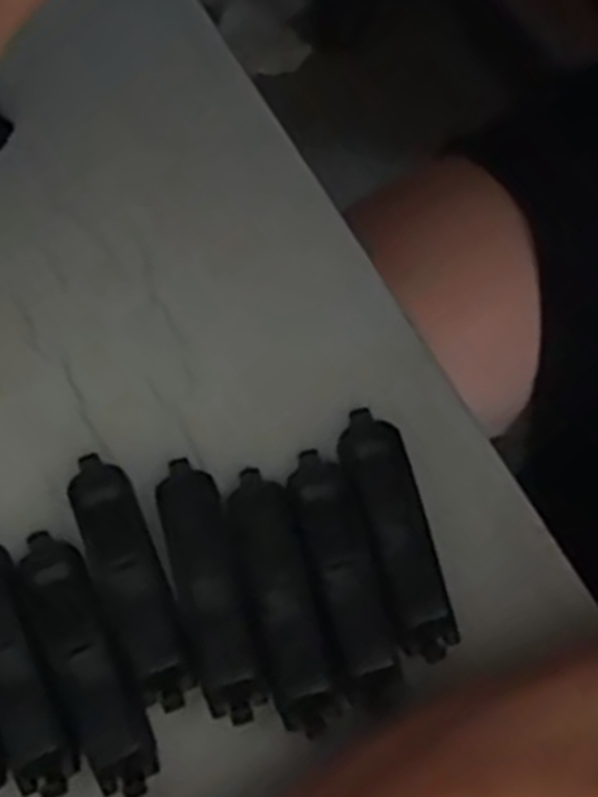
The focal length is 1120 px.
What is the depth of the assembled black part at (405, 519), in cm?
31.9
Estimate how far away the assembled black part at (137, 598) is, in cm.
30.7
